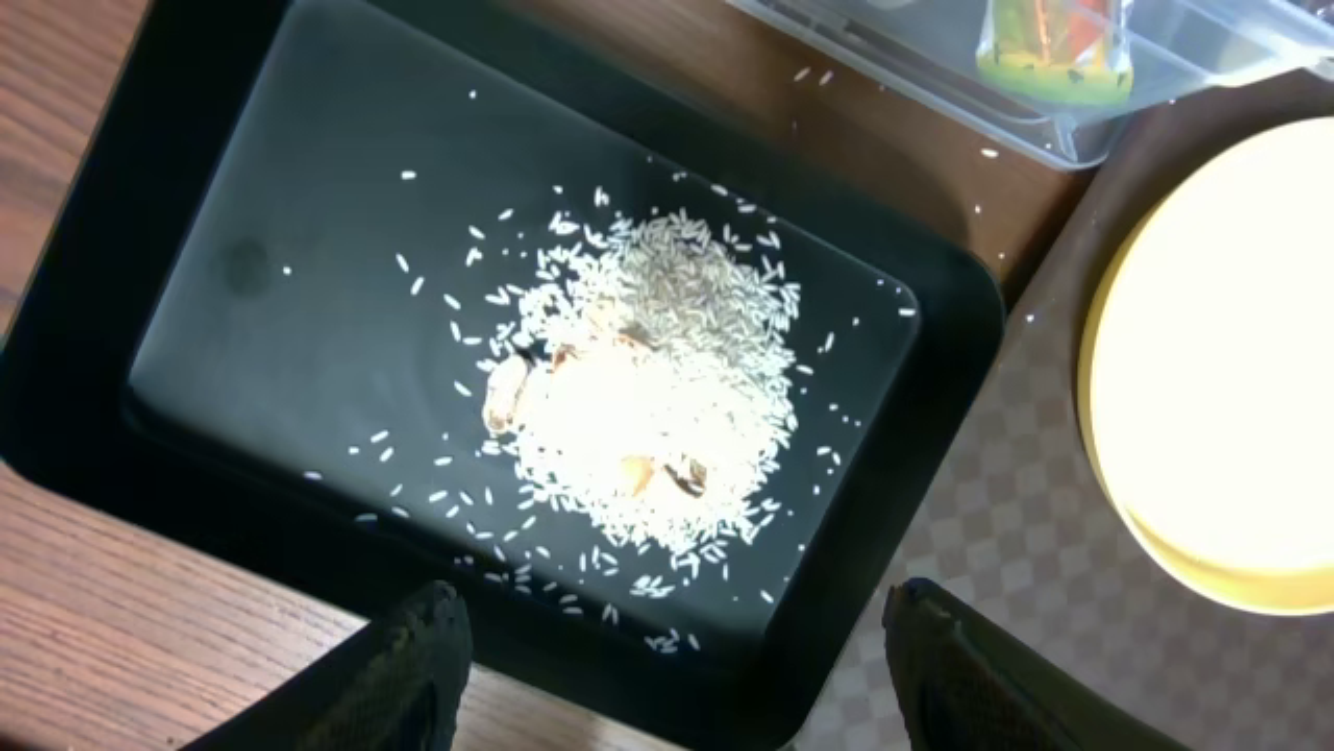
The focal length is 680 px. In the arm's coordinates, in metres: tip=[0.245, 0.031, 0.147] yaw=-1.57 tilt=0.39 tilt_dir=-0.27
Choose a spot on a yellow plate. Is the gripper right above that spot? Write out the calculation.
Yellow plate: pixel (1205, 347)
Spot straight below the gripper: (623, 435)
Gap right in the picture: about 0.229 m
Gap up in the picture: about 0.035 m
Picture right, in the arm's axes = (cos(yaw), sin(yaw)) = (cos(-1.57), sin(-1.57)) = (0.001, -1.000)
Picture up, in the arm's axes = (-sin(yaw), cos(yaw)) = (1.000, 0.001)
Move = gap right * picture right + gap up * picture up = 0.229 * (0.001, -1.000) + 0.035 * (1.000, 0.001) = (0.035, -0.229) m
Target = tip + move = (0.245, 0.031) + (0.035, -0.229) = (0.280, -0.198) m
Distance to move = sqrt(0.035^2 + (-0.229)^2) = 0.232 m
Lined up (within 0.02 m)? 0.232 >= 0.02, so no
